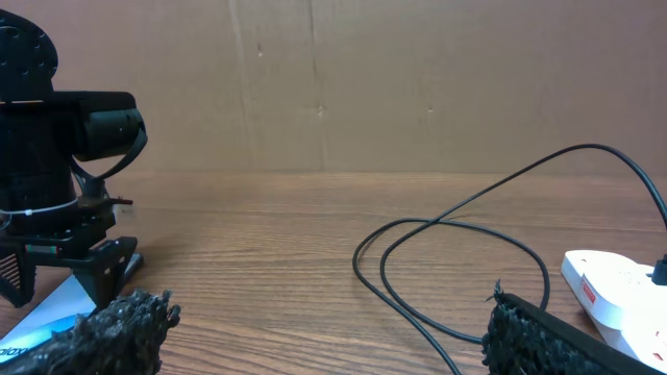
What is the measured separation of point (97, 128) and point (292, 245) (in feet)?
0.816

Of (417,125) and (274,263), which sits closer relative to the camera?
(274,263)

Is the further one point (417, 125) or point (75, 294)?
point (417, 125)

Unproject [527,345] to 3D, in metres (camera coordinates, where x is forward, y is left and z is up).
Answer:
(0.079, -0.046, -0.037)

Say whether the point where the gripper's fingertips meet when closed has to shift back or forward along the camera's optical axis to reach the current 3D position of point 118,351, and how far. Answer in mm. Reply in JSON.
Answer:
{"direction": "back", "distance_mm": 20}

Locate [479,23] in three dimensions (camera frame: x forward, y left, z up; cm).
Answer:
(49.3, -21.9, 23.9)

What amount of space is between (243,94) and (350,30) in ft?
0.725

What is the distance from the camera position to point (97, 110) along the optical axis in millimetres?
318

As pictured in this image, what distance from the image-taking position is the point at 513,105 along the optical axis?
0.531 m

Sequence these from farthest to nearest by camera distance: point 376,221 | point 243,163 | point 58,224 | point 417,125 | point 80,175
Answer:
1. point 243,163
2. point 417,125
3. point 376,221
4. point 80,175
5. point 58,224

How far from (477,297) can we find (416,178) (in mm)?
281

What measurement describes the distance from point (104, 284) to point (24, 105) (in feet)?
0.571

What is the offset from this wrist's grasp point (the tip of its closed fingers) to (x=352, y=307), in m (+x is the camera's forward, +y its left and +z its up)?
(0.243, -0.022, -0.087)

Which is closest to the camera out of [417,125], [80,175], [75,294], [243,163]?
[80,175]

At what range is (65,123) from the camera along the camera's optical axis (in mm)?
306

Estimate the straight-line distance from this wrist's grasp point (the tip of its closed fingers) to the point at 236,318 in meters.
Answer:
0.277

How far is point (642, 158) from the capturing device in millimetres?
527

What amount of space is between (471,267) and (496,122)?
0.922 ft

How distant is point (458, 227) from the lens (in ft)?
1.467

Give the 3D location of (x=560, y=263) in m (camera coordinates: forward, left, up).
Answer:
(0.370, -0.254, -0.085)

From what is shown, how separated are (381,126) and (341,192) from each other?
0.136 meters

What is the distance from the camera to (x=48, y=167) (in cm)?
30.2

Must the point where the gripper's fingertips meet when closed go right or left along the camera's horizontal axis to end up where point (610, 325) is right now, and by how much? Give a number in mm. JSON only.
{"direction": "right", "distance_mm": 218}

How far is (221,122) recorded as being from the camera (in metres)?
0.647

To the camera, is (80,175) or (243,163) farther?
(243,163)

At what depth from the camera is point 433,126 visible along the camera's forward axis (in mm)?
570

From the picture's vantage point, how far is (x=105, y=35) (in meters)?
0.619
